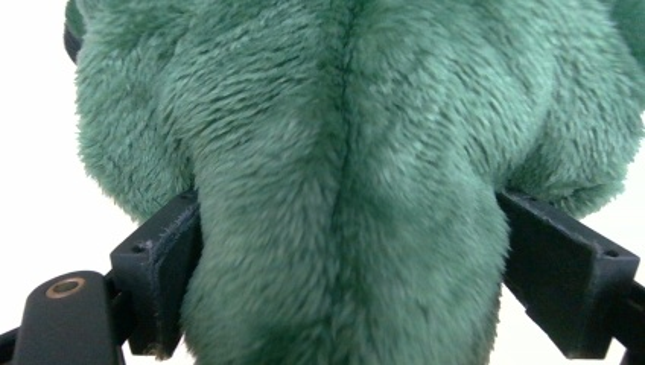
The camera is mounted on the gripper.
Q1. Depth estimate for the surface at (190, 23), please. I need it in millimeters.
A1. 69 mm.

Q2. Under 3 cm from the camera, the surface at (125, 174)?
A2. No.

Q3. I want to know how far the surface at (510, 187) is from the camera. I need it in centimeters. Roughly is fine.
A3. 8 cm.

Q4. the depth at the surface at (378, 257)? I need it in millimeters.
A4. 61 mm.

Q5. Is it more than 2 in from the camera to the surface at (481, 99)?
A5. Yes.

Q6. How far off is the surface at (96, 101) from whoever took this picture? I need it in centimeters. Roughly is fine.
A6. 7 cm.

